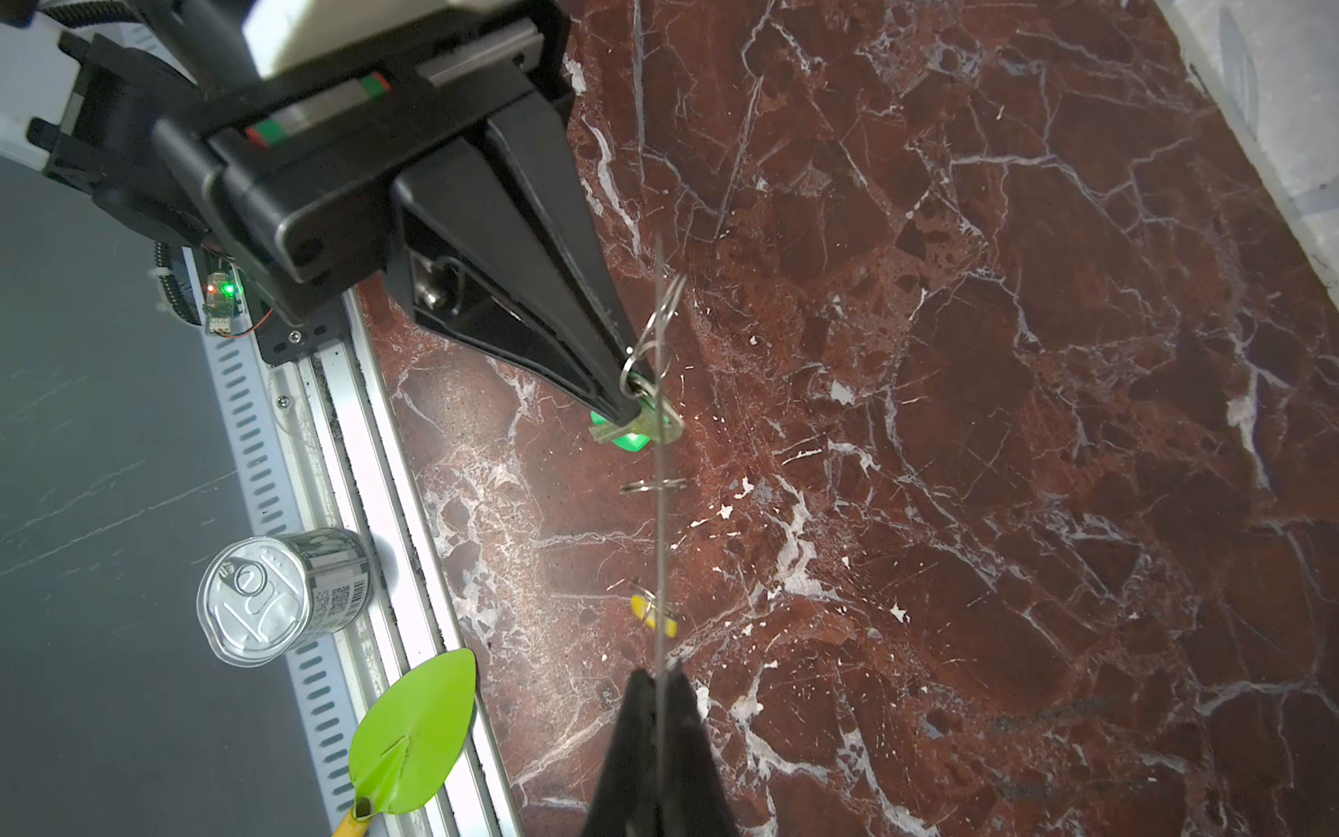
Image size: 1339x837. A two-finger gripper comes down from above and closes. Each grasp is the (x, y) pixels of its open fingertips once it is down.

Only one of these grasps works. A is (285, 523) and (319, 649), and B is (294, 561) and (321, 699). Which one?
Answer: A

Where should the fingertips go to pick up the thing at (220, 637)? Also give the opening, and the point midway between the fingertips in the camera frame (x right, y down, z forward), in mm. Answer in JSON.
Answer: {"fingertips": [[287, 522], [306, 658]], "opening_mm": 90, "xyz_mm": [-251, 111, 334]}

